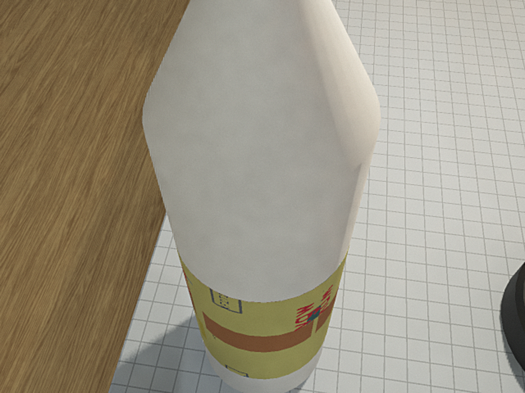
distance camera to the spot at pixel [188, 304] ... 39.3 cm
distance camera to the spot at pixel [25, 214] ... 131.7 cm
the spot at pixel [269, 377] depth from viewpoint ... 31.8 cm
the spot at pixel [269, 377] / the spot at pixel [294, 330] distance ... 7.3 cm
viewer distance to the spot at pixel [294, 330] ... 26.2 cm
